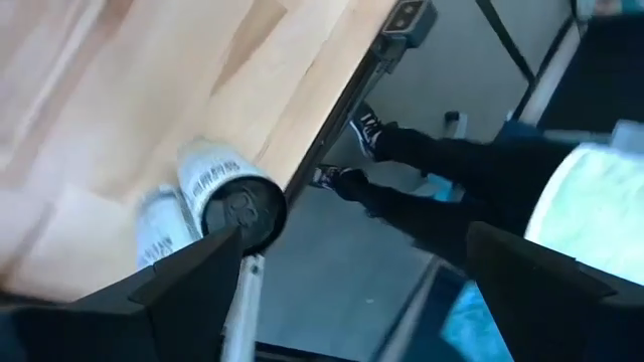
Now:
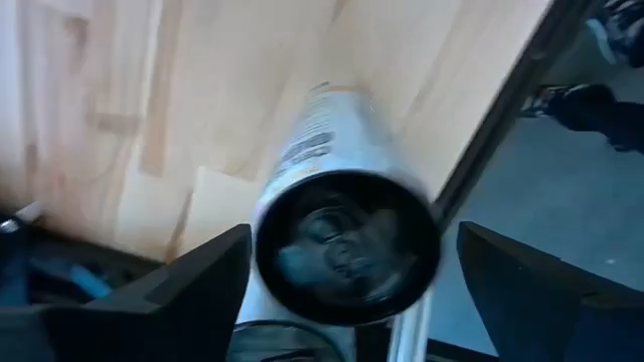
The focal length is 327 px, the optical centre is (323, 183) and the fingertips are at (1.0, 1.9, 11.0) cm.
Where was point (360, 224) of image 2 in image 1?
[253, 200]
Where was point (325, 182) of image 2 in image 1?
[239, 181]
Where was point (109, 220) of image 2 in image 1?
out of view
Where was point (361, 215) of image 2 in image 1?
[253, 196]
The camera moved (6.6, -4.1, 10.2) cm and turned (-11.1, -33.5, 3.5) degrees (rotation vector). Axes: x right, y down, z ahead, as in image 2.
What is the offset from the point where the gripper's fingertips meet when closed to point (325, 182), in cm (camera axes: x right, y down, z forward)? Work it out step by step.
In image 1: (239, 181)
Lens distortion: small
Corrected for the turn = (239, 181) rotated by (11.1, 33.5, -3.5) degrees = (435, 113)
Disparity in x = 435 - 325 = 110 px
Pixels from centre = 435 - 323 = 112 px
Depth = (focal length * move right - pixels from centre * move ahead) / disparity = (327 * 6.6 - 112 * 10.2) / 110 = (2158.2 - 1142.4) / 110 = 1015.8 / 110 = 9.2 cm
Right of the camera = (x - centre x) * depth / focal length = (325 - 323) * 9.2 / 327 = 0.1 cm
Down from the camera = (y - centre y) * depth / focal length = (182 - 183) * 9.2 / 327 = 0.0 cm
Offset = (right, down, depth) - fingertips = (0.1, 0.0, 9.2) - (1.0, 1.9, 11.0) = (-0.9, -1.9, -1.8) cm
Between the fingers? no
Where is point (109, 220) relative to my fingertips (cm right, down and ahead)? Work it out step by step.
In image 1: out of view, so can't triangulate
Estimated depth ≈ 27.5 cm
Right of the camera ≈ -18.3 cm
Down from the camera ≈ 3.2 cm
Offset = (right, down, depth) - fingertips = (-18.3, 3.2, 27.5) - (1.0, 1.9, 11.0) = (-19.3, 1.3, 16.5) cm
Between the fingers? no
